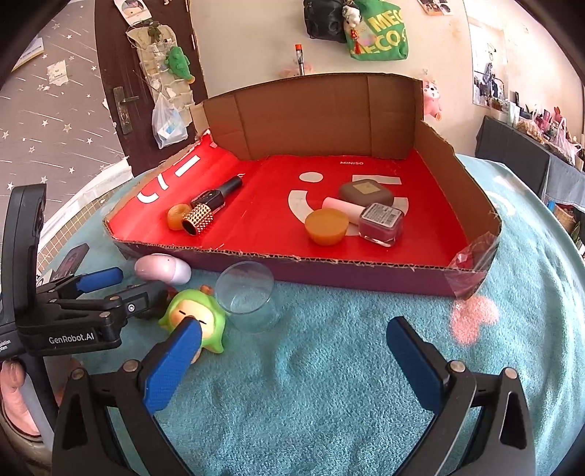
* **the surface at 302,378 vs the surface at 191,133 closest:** the surface at 302,378
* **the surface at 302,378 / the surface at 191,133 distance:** 1.471 metres
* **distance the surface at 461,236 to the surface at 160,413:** 0.252 metres
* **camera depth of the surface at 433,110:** 0.888 metres
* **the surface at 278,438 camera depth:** 0.092 metres
